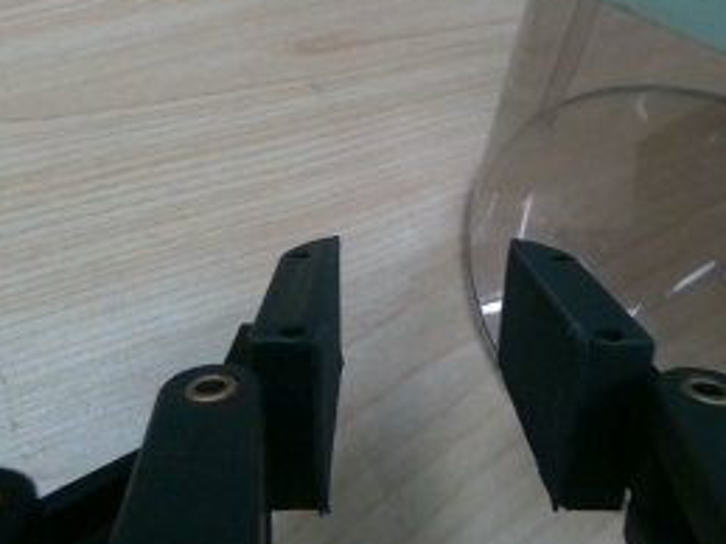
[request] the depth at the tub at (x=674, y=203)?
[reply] 16.6cm
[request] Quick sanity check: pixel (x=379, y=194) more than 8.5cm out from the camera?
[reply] yes
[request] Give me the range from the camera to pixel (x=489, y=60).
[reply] 19.1cm
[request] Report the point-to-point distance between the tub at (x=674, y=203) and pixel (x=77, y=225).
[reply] 15.5cm
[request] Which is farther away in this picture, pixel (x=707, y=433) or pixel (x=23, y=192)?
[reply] pixel (x=23, y=192)
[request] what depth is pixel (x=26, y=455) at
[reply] 11.7cm
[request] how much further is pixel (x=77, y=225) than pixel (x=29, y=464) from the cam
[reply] 2.9cm
